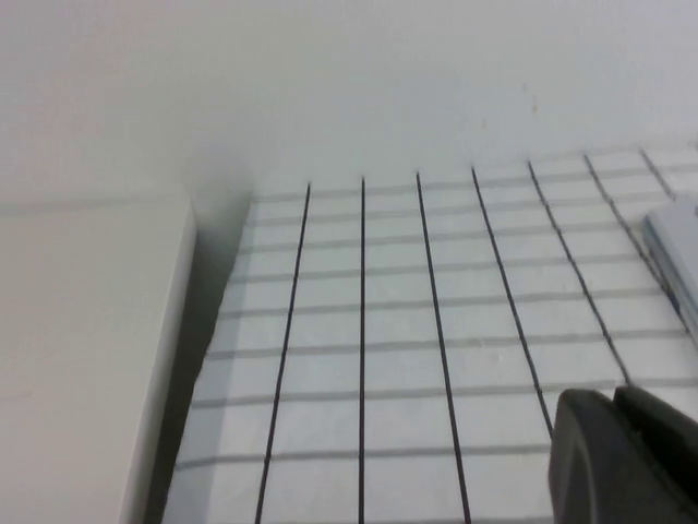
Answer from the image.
1. Please report the distance between the lens and the spot at (61,42). Answer in cm. Leave out the unit.
50.5
2. Please report the distance between the lens and the spot at (627,97). Answer in cm. Leave out the unit.
55.5
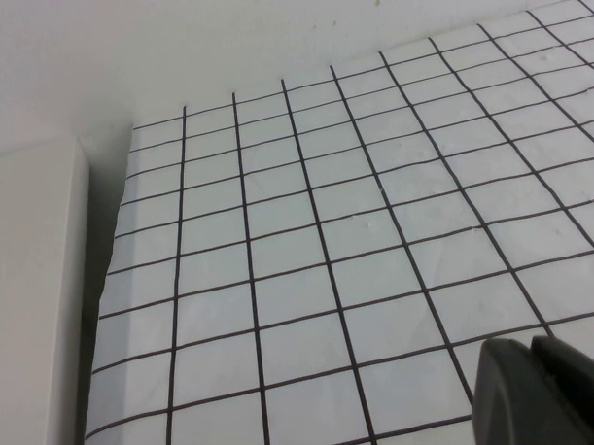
3. Please report the distance between the lens and the spot at (234,301). Answer in cm. Leave out the unit.
35.7
4. Please report the distance between the lens and the spot at (572,430). Answer in cm. Leave out the unit.
7.8
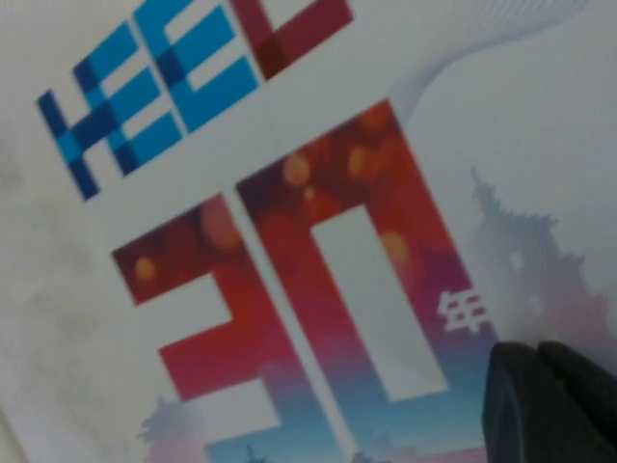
5. Please report the distance between the lens and the spot at (300,323). Answer in cm. Leave out the unit.
14.0
6. Please report the distance between the lens and the spot at (611,158). Answer in cm. Leave out the unit.
10.3
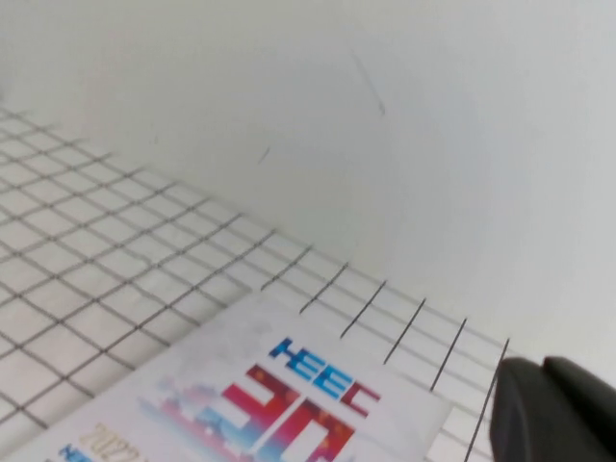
7. Please report the distance between the lens and the spot at (301,238). Answer in cm. Leave out the unit.
66.8
8. Please report the distance between the lens and the spot at (155,237). Answer in cm. Leave out the unit.
58.1
